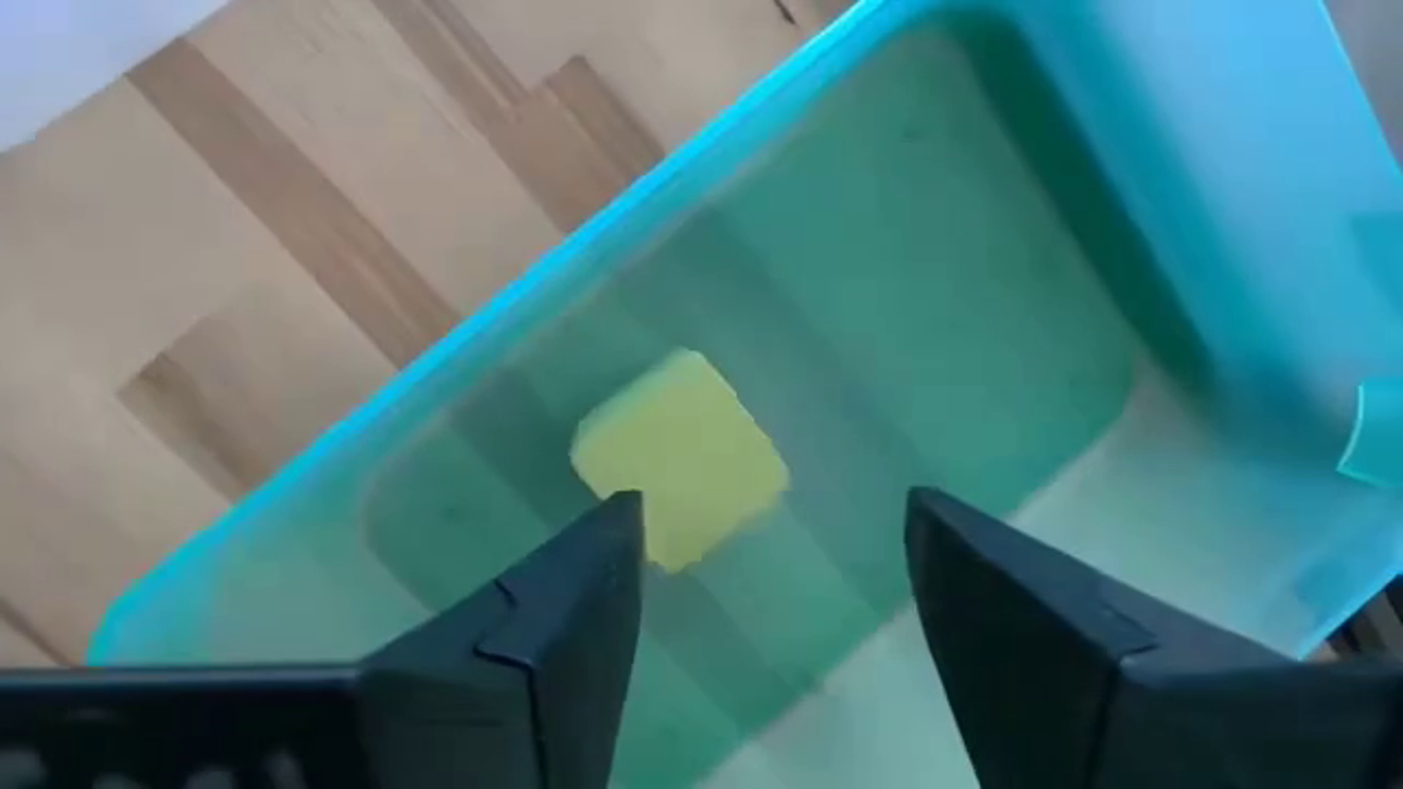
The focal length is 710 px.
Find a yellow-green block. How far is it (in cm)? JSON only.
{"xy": [682, 459], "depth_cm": 12.7}
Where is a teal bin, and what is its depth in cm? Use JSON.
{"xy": [1031, 286], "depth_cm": 17.1}
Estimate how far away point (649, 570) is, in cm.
16.7
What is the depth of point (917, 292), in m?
0.167
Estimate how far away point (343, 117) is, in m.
0.140
